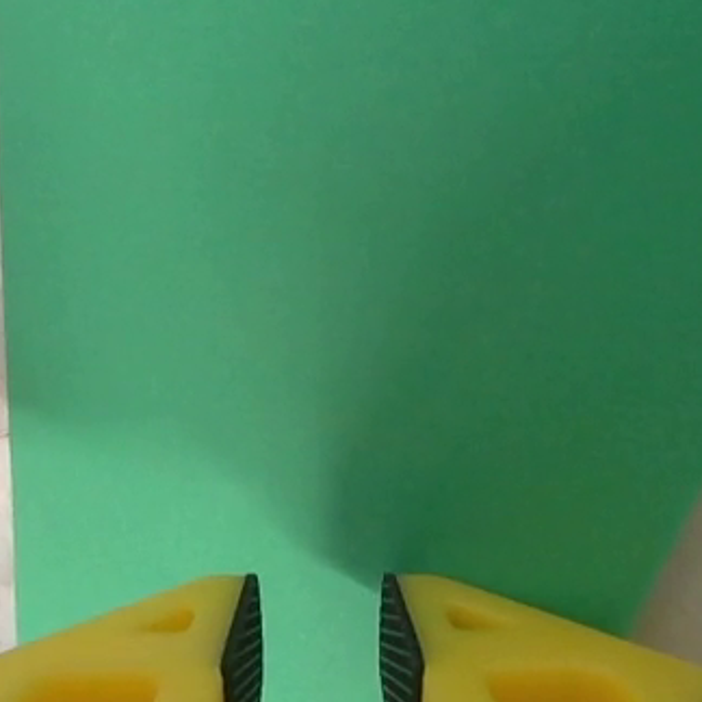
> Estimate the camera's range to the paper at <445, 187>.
79 millimeters
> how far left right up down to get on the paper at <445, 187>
right: 11 millimeters, up: 47 millimeters
